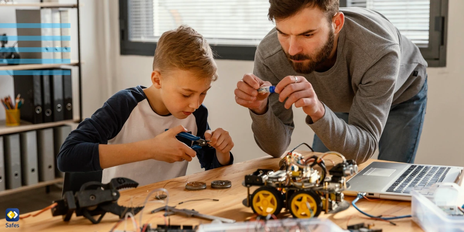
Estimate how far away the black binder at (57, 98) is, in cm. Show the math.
Edge pixels: (57, 69), (58, 121)
Physical size ≈ 34.1 cm
Apparent size = sqrt((58 - 57)^2 + (121 - 69)^2) = 52 px
Focal length ≈ 440 px
Depth = focal length * physical size / apparent size = 440 * 34.1 / 52 = 288.5 cm
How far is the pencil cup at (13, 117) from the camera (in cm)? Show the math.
Edge pixels: (12, 109), (12, 126)
Physical size ≈ 11.1 cm
Apparent size = 126 - 109 = 17 px
Depth = focal length * physical size / apparent size = 440 * 11.1 / 17 = 287.3 cm
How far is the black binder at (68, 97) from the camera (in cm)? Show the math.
Edge pixels: (66, 69), (68, 119)
Physical size ≈ 34.0 cm
Apparent size = sqrt((68 - 66)^2 + (119 - 69)^2) = 50 px
Depth = focal length * physical size / apparent size = 440 * 34.0 / 50 = 299.2 cm
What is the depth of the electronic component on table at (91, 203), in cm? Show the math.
Edge pixels: (54, 202), (138, 185)
Physical size ≈ 17.3 cm
Apparent size = sqrt((138 - 54)^2 + (202 - 185)^2) = 86 px
Depth = focal length * physical size / apparent size = 440 * 17.3 / 86 = 88.5 cm
